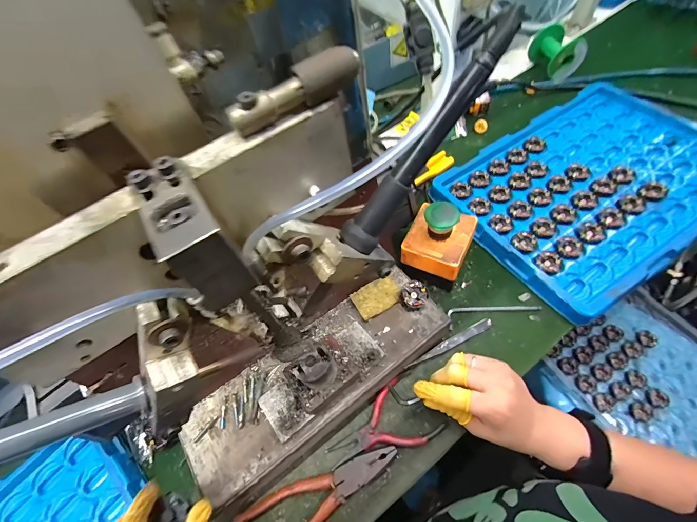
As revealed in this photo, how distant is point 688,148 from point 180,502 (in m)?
0.775

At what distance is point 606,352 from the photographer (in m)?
0.622

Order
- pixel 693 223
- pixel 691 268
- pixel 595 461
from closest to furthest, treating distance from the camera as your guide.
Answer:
pixel 595 461
pixel 693 223
pixel 691 268

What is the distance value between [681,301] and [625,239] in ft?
1.521

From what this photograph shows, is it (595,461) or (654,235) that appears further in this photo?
(654,235)

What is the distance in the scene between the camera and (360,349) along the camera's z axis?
341 mm

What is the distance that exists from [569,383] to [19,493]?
0.806 m

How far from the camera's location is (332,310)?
1.248ft

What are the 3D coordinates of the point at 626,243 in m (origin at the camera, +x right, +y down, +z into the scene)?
(0.357, -0.022, 0.417)

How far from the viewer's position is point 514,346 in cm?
37.8

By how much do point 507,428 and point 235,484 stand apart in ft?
0.846

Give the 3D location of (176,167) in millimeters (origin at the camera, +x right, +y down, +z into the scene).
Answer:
(-64, -35, 121)

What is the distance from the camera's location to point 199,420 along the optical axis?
33.6 centimetres

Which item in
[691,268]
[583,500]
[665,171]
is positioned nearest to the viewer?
[583,500]

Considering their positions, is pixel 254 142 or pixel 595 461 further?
pixel 595 461

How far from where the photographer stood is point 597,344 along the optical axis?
63.1 centimetres

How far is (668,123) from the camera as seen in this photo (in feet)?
1.662

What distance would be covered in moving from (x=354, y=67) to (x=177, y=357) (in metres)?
0.163

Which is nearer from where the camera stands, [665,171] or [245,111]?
[245,111]

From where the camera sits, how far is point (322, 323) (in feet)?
1.222

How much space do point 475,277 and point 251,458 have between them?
332mm

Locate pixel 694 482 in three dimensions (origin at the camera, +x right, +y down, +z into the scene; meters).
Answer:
(0.323, 0.207, 0.303)

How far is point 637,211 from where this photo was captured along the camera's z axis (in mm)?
432
